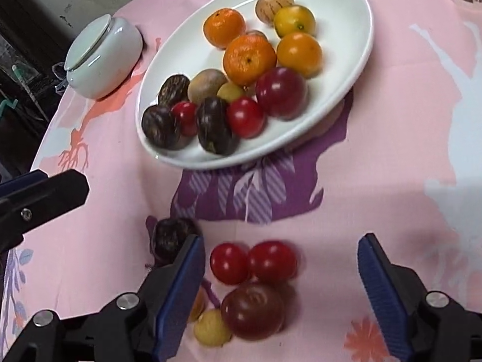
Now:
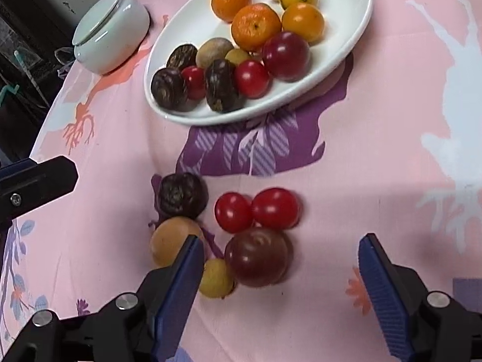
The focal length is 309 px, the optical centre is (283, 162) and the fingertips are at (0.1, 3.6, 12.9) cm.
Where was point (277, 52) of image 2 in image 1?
[272, 90]
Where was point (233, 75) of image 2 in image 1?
[225, 115]
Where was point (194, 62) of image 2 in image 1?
[186, 96]
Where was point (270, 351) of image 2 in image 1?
out of view
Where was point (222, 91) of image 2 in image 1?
[214, 134]
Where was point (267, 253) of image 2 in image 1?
[263, 309]
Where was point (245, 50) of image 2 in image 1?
[238, 85]
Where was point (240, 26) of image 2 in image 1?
[232, 60]
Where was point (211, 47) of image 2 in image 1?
[203, 81]
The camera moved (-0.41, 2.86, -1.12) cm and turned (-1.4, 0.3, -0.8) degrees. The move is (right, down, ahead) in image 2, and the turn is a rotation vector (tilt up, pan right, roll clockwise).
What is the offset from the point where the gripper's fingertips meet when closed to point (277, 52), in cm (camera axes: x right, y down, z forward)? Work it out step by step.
Same point in image 1: (272, 90)
Lens distortion: too large to triangulate
Depth ≈ 23.4 cm
Right of the camera ≈ -0.5 cm
Down from the camera ≈ -8.7 cm
From the fingertips = (right, down, depth) - fingertips = (-0.5, -8.7, 23.4) - (0.1, 3.6, 12.9) = (-0.6, -12.3, 10.5) cm
Is that point where the fingertips would close? no
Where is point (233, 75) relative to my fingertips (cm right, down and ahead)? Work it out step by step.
Same point in image 1: (225, 115)
Lens distortion: too large to triangulate
Depth ≈ 24.5 cm
Right of the camera ≈ -4.1 cm
Down from the camera ≈ -7.1 cm
From the fingertips = (right, down, depth) - fingertips = (-4.1, -7.1, 24.5) - (0.1, 3.6, 12.9) = (-4.2, -10.7, 11.6) cm
Is that point where the fingertips would close? no
